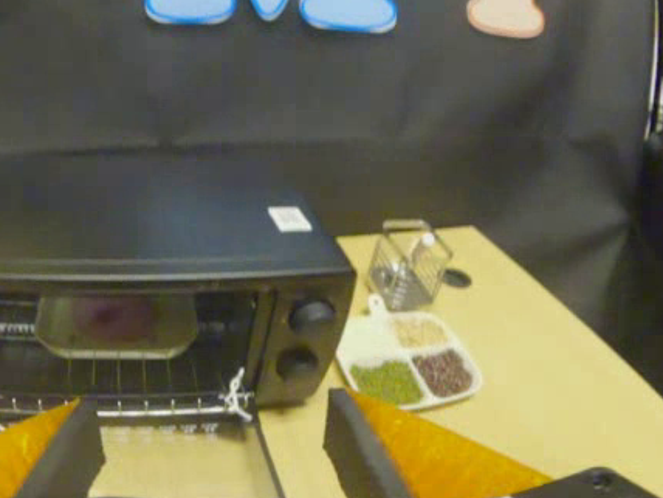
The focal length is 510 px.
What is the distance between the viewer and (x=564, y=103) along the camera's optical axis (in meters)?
0.874

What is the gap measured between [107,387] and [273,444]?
17.0 cm

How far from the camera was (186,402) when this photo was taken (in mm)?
431

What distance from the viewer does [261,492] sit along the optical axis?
1.274 feet

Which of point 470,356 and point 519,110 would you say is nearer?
point 470,356

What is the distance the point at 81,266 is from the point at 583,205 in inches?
41.03

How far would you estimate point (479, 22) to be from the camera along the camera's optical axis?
2.359 ft

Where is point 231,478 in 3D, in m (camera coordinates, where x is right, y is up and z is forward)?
(-0.073, -0.236, 0.396)

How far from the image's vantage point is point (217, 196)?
467 millimetres

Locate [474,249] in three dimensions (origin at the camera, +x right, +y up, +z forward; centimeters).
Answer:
(24.9, -0.6, 83.4)

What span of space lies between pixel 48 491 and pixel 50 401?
1.192ft

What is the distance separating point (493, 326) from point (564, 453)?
23.6cm

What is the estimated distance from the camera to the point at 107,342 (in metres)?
0.437

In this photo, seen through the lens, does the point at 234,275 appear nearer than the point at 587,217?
Yes

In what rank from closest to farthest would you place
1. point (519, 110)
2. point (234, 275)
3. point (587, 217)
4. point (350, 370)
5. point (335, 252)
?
point (234, 275), point (335, 252), point (350, 370), point (519, 110), point (587, 217)

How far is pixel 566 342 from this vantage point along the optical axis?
24.82 inches

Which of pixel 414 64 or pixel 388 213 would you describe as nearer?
pixel 414 64

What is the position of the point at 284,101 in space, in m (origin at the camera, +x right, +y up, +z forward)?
(-0.061, 0.235, 0.670)

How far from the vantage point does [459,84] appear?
762 millimetres

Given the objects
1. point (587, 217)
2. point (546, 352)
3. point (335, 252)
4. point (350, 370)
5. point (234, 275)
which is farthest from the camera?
point (587, 217)

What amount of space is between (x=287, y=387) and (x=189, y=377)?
3.79 inches

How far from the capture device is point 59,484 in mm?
100

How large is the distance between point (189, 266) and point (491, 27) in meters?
0.686
